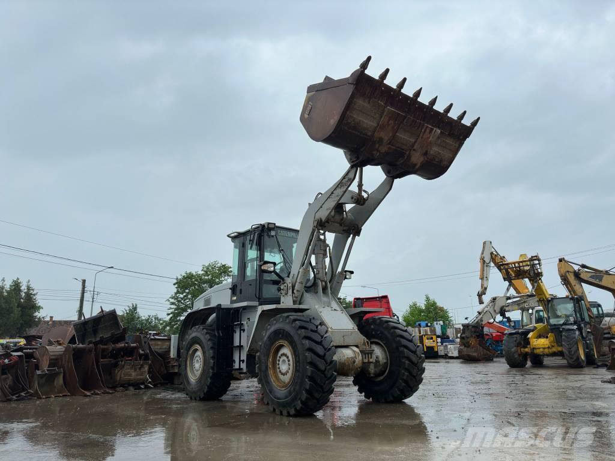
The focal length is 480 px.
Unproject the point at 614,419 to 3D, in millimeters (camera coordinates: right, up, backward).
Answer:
(3825, -2352, -5922)

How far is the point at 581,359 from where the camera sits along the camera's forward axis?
51.3 feet

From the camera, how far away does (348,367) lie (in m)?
6.94

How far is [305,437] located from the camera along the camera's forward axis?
5340 mm

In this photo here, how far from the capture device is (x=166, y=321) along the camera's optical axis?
4853cm

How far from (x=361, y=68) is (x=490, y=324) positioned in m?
27.0

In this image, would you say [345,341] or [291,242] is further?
[291,242]

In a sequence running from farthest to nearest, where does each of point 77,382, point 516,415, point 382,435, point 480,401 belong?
point 77,382 → point 480,401 → point 516,415 → point 382,435

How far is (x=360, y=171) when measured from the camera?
25.2ft

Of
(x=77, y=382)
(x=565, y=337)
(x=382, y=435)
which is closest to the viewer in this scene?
(x=382, y=435)

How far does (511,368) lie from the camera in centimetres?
1716

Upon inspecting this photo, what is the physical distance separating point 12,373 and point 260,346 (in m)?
6.44

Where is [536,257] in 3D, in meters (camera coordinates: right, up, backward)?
(9.32, -1.09, -19.39)

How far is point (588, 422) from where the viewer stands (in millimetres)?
5762

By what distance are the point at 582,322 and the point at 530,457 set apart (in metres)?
14.8

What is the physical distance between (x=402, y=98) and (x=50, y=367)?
30.3ft

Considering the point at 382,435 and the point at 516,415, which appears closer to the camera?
the point at 382,435

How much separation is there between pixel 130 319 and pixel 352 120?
62.1 m

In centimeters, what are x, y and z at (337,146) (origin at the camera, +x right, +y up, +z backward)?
(45, 127, -718)

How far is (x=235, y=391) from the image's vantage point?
1080cm

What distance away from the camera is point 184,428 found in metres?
6.14

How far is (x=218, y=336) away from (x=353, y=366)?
115 inches

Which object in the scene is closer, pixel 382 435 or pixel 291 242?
pixel 382 435
